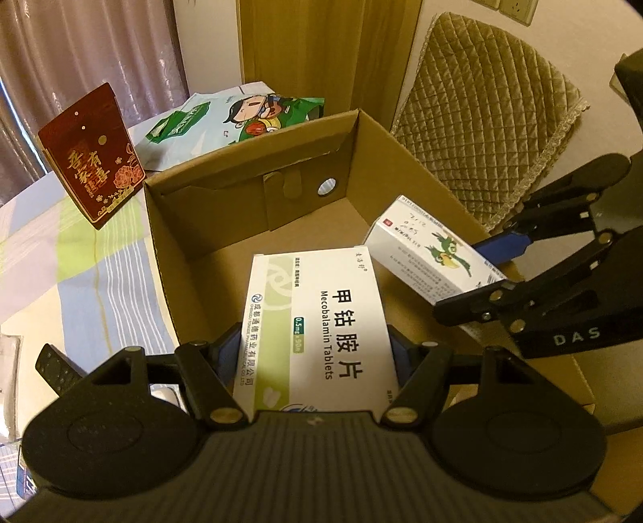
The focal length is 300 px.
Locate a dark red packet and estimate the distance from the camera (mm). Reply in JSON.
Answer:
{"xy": [93, 160], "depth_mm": 271}

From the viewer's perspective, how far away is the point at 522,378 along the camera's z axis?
0.07 metres

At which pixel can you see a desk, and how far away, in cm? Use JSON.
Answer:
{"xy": [80, 273], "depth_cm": 29.4}

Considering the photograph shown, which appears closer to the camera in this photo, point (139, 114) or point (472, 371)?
point (472, 371)

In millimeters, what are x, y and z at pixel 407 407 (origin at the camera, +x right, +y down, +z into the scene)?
(22, 35, 62)

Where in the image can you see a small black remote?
(56, 366)

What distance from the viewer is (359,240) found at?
1.107ft

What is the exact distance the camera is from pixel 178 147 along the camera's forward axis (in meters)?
0.38

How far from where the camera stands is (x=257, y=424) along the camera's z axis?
0.06 metres

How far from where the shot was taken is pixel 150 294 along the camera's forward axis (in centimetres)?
29.0

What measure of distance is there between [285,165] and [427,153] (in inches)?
23.76

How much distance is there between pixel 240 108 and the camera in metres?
0.36

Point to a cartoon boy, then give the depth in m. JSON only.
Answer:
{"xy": [241, 116], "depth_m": 0.355}

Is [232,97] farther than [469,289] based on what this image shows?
Yes

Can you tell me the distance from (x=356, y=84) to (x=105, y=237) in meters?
0.69

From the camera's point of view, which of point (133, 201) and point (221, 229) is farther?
point (133, 201)

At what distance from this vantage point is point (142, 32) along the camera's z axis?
2.642 feet

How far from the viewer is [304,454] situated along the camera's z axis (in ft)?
0.16

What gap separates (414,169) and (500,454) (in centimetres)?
22.7

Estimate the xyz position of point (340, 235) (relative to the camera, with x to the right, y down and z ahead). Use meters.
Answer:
(0.029, -0.024, 0.339)

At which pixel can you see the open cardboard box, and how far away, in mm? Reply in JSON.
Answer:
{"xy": [249, 192], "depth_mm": 276}

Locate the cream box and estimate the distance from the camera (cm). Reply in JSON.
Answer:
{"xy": [430, 257], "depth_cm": 16.2}

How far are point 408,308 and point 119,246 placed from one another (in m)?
0.34
